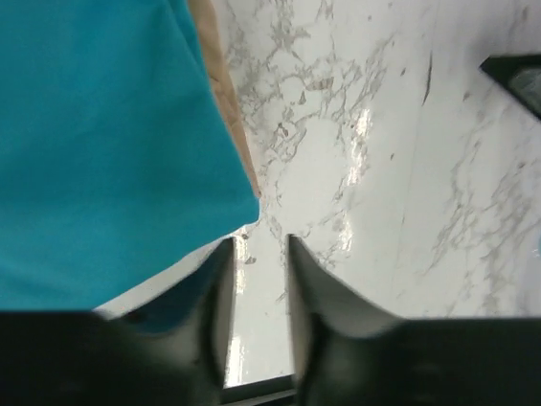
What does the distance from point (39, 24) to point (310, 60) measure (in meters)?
0.198

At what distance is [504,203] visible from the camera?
0.448 metres

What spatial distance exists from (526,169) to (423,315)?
0.693 feet

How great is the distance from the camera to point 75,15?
194 millimetres

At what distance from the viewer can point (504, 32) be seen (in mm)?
377

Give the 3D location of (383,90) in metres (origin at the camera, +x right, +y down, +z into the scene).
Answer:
(0.104, -0.104, 0.346)

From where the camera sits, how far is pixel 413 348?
0.033 metres

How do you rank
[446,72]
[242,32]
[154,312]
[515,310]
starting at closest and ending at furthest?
[154,312]
[242,32]
[446,72]
[515,310]

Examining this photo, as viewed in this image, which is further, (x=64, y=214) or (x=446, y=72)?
(x=446, y=72)

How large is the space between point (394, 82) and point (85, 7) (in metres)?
0.263

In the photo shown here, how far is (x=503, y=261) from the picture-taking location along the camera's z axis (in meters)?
0.478

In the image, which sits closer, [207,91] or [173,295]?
[173,295]

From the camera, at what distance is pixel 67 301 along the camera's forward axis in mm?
221

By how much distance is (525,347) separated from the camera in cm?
3.2

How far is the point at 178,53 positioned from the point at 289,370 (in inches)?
13.12

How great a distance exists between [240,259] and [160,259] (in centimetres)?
11.9

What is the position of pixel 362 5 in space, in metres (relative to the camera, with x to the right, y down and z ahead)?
(0.078, -0.168, 0.315)

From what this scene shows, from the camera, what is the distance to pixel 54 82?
0.194 m

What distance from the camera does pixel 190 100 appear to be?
0.215 meters

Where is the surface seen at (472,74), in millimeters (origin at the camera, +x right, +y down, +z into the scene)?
(204, -130, 378)

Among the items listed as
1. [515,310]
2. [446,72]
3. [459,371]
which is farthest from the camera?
[515,310]

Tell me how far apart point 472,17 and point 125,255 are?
0.376m

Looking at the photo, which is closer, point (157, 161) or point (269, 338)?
point (157, 161)
